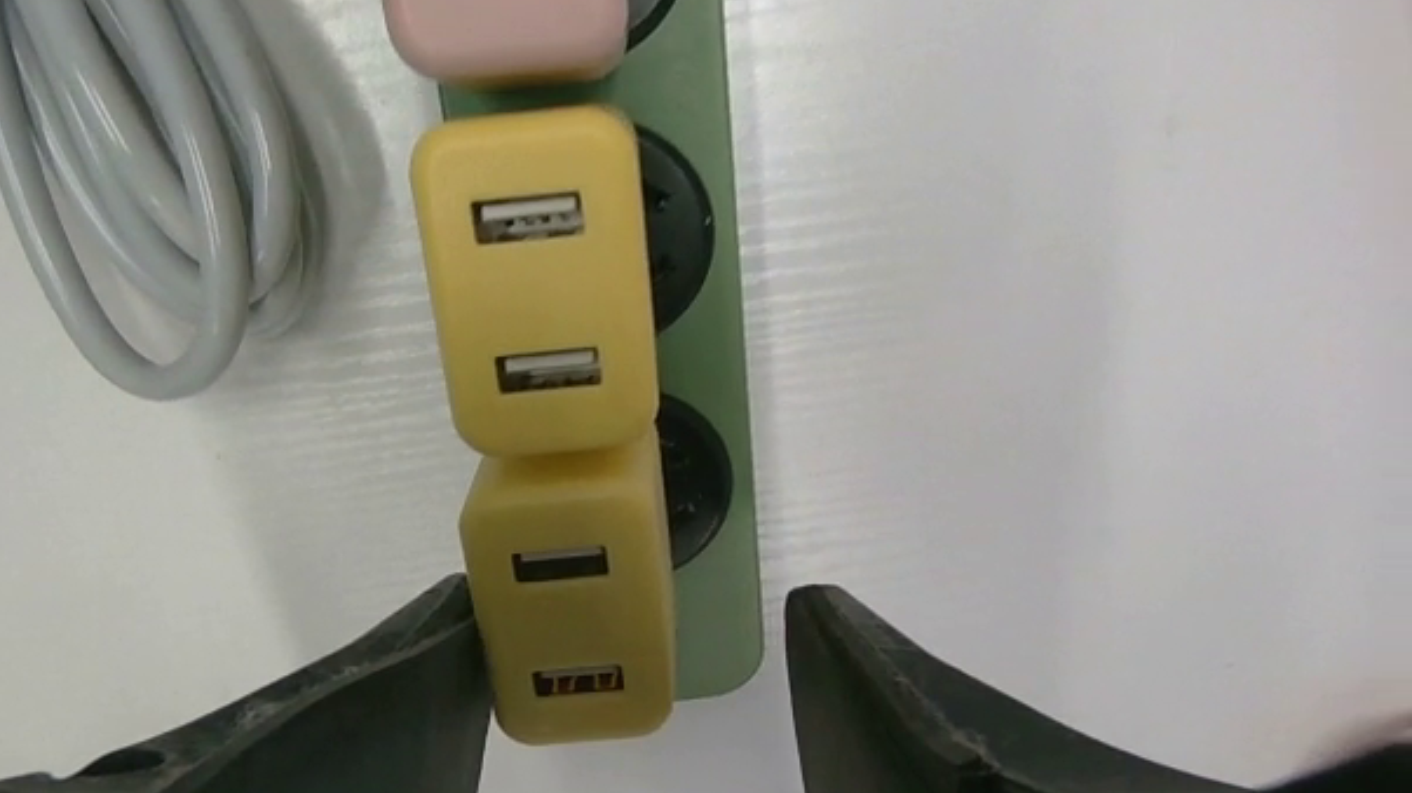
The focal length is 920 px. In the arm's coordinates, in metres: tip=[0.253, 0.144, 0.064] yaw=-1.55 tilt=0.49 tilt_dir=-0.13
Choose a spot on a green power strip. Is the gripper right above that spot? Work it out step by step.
Green power strip: pixel (669, 87)
Going straight down, the gripper lands at: (640, 595)
Error right in the picture ≈ 0.007 m
Error up in the picture ≈ 0.077 m
Picture right, in the arm's axes = (cos(yaw), sin(yaw)) = (cos(-1.55), sin(-1.55)) = (0.021, -1.000)
Picture up, in the arm's axes = (-sin(yaw), cos(yaw)) = (1.000, 0.021)
Move = error right × picture right + error up × picture up = 0.007 × (0.021, -1.000) + 0.077 × (1.000, 0.021) = (0.077, -0.005) m
Goal = tip + move = (0.253, 0.144) + (0.077, -0.005) = (0.330, 0.139) m
Distance to move = √(0.077² + (-0.005)²) = 0.077 m
Lined up (within 0.02 m)? 0.077 ≥ 0.02, so no
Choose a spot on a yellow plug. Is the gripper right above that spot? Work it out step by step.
Yellow plug: pixel (528, 195)
Going straight down, the gripper lands at: (640, 595)
Error right in the picture ≈ -0.014 m
Error up in the picture ≈ 0.064 m
Picture right, in the arm's axes = (cos(yaw), sin(yaw)) = (cos(-1.55), sin(-1.55)) = (0.021, -1.000)
Picture up, in the arm's axes = (-sin(yaw), cos(yaw)) = (1.000, 0.021)
Move = error right × picture right + error up × picture up = -0.014 × (0.021, -1.000) + 0.064 × (1.000, 0.021) = (0.064, 0.015) m
Goal = tip + move = (0.253, 0.144) + (0.064, 0.015) = (0.317, 0.159) m
Distance to move = √(0.064² + 0.015²) = 0.066 m
Lined up (within 0.02 m)? 0.066 ≥ 0.02, so no
